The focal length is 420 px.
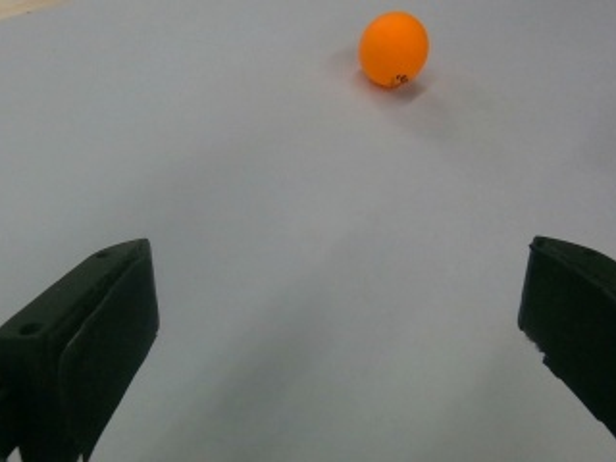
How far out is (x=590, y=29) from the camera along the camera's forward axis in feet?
1.076

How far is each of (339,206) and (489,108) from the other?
12.8 centimetres

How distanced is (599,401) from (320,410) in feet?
0.331

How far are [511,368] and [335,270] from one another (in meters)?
0.078

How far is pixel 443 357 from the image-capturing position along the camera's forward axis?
164 millimetres

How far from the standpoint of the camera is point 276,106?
23.7 cm

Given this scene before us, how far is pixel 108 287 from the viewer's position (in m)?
0.073

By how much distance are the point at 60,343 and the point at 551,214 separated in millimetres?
221

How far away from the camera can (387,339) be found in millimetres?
165

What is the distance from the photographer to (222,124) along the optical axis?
0.225 meters

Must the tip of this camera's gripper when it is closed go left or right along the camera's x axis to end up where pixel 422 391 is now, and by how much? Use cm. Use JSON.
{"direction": "right", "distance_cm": 3.6}

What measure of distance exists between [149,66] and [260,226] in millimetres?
133

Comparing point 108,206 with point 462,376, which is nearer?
point 462,376

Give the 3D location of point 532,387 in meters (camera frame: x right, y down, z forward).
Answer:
(0.086, 0.060, 0.161)

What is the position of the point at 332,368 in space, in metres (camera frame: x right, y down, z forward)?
(0.009, 0.051, 0.156)

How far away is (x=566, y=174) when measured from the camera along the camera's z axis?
0.231 m

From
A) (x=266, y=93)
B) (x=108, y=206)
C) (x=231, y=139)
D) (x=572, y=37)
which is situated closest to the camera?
(x=108, y=206)

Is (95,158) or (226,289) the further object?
(95,158)

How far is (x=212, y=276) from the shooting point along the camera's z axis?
0.566 ft

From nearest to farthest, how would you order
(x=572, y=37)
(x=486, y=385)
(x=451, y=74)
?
(x=486, y=385) < (x=451, y=74) < (x=572, y=37)

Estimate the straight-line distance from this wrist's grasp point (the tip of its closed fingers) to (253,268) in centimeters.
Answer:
7.0

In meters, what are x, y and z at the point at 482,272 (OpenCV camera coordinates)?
(0.078, 0.018, 0.188)

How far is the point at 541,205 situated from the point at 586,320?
0.564 ft

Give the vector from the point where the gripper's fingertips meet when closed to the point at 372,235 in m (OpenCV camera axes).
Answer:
(0.023, -0.005, 0.080)

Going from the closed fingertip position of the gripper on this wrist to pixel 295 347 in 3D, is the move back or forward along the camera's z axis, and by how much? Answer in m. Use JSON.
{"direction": "forward", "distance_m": 0.046}

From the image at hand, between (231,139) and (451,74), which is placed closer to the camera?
(231,139)

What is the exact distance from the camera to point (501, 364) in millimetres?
165
